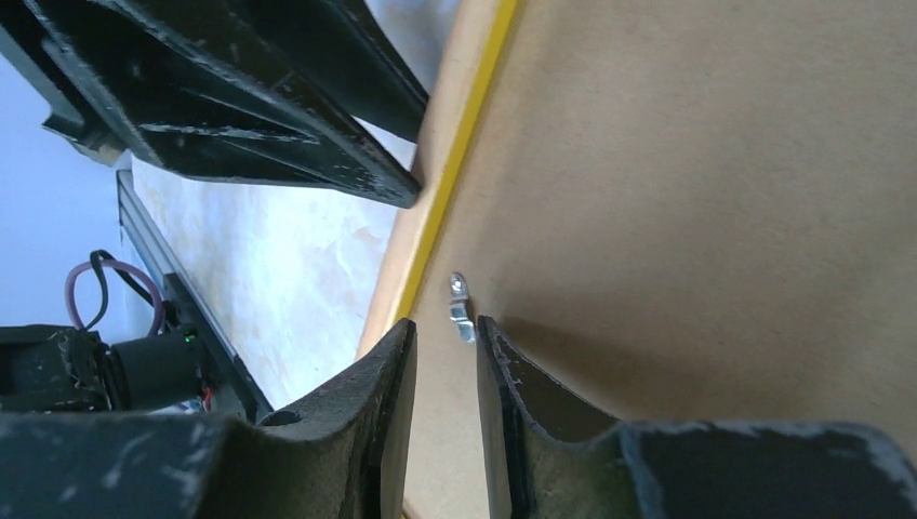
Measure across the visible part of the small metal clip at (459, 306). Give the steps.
Real size ≈ 2.4 cm
Opposite edges: (454, 272), (465, 341)
Size in pixels = sqrt((465 - 454)^2 + (341 - 272)^2) = 70 px
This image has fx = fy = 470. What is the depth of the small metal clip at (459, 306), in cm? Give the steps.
Depth = focal length * real size / size in pixels = 470 * 2.4 / 70 = 16.1 cm
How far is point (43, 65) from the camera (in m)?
0.114
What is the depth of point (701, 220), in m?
0.103
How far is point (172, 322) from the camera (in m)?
0.444
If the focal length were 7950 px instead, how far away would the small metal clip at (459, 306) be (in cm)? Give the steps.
Depth = focal length * real size / size in pixels = 7950 * 2.4 / 70 = 272.6 cm
